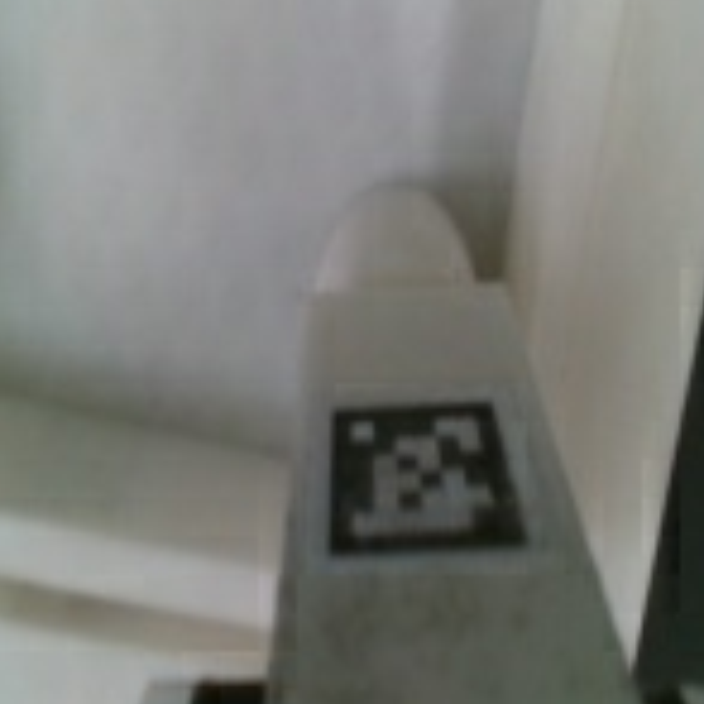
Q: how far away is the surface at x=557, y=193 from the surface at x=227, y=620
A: I'd say 67 millimetres.
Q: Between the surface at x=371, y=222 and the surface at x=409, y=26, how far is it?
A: About 21 millimetres, straight-line.
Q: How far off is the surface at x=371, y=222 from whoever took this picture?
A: 131 millimetres, roughly.
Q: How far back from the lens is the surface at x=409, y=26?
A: Approximately 134 millimetres.
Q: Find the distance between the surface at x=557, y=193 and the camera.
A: Its depth is about 115 millimetres.
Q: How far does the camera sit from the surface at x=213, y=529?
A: Estimated at 132 millimetres.
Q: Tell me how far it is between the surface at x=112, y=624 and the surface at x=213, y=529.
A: About 19 millimetres.
